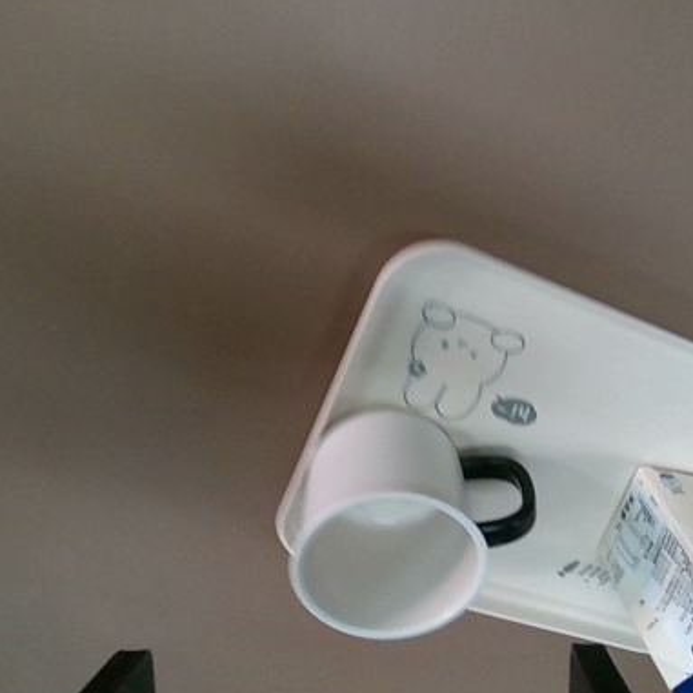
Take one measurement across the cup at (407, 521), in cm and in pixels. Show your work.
True size ≈ 11.4 cm
Edge pixels: (355, 635), (447, 438)
Size in pixels = √((447 - 355)² + (635 - 438)²) = 217 px
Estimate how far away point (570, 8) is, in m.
0.305
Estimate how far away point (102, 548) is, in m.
0.430
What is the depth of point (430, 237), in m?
0.352
